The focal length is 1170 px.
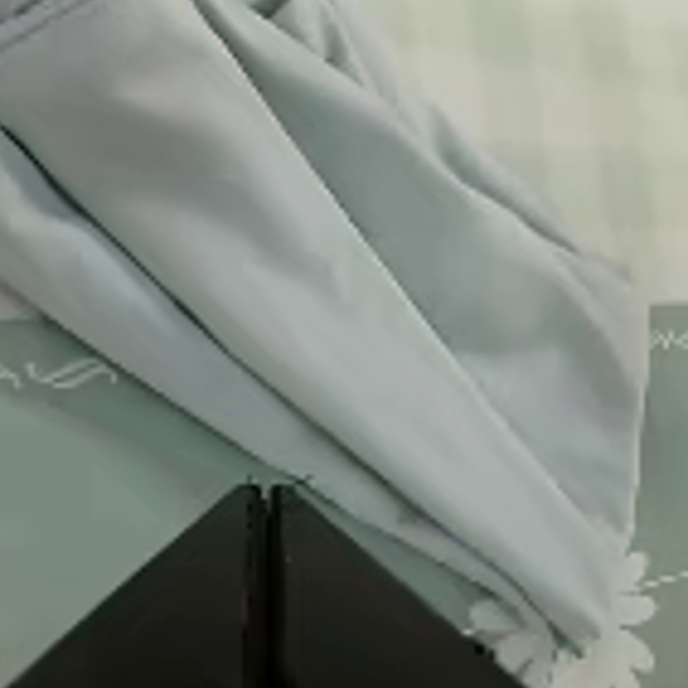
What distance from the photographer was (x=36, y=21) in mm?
364

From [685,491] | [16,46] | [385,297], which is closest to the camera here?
[16,46]

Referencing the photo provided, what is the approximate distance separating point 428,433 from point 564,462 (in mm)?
90

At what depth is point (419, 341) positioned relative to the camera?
1.482 feet

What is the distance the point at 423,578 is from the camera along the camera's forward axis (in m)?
0.450

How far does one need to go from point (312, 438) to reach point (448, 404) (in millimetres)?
63

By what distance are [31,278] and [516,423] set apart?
225 mm

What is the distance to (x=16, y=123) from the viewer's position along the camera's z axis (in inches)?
14.61

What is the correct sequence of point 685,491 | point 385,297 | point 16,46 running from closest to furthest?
point 16,46 → point 385,297 → point 685,491

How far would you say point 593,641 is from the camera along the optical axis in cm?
50.6

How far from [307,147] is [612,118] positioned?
20.1cm

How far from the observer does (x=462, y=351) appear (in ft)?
1.603

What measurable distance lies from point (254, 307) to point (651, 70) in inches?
11.95

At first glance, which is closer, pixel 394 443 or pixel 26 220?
pixel 26 220

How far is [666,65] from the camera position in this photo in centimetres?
62.3

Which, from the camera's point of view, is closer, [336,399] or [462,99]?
[336,399]

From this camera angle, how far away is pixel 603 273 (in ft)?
1.832

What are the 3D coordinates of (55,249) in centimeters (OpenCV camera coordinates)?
(-9.3, -3.1, 37.3)

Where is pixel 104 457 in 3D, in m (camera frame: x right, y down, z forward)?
(-0.077, 0.037, 0.371)

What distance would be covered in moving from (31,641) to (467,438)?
0.197 metres

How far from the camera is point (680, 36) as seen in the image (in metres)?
0.637

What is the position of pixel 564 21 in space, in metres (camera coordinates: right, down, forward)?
(0.107, -0.157, 0.573)

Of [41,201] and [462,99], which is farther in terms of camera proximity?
[462,99]
